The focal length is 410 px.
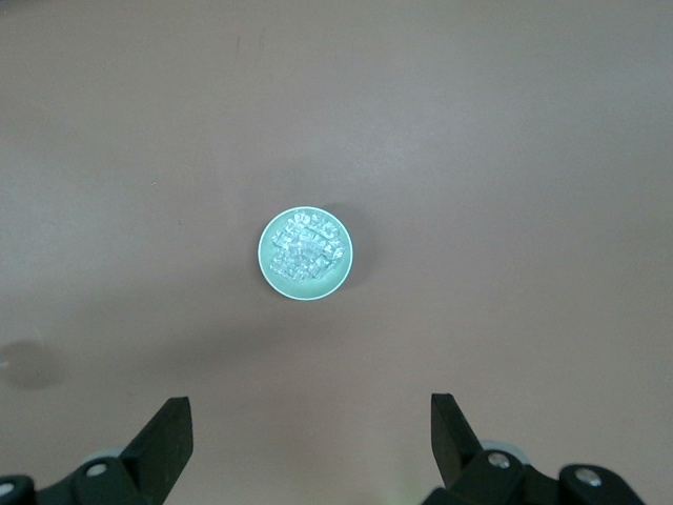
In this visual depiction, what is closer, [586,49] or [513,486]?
[513,486]

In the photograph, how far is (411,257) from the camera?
0.636 meters

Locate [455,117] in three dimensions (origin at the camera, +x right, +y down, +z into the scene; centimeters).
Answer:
(17.6, -20.5, 60.8)

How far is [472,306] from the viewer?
2.131 ft

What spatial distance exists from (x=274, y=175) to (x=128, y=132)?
22.6cm

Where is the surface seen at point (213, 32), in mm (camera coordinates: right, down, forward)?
(-181, -322, 585)

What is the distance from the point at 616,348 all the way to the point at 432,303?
319mm

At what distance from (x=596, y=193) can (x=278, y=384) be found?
0.588 meters

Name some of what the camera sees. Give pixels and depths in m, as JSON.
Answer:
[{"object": "ice", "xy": [305, 254], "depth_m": 0.604}, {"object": "bowl", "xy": [263, 254], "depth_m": 0.584}]

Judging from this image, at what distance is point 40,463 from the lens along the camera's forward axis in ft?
2.206

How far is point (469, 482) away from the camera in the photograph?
0.318 feet

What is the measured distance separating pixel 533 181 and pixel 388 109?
0.817ft

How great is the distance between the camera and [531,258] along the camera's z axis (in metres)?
0.640

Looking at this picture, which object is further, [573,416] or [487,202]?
[573,416]

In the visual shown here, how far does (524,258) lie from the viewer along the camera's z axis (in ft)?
2.100

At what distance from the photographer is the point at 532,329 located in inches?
25.87

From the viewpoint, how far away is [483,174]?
0.621m

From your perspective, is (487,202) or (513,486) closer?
(513,486)
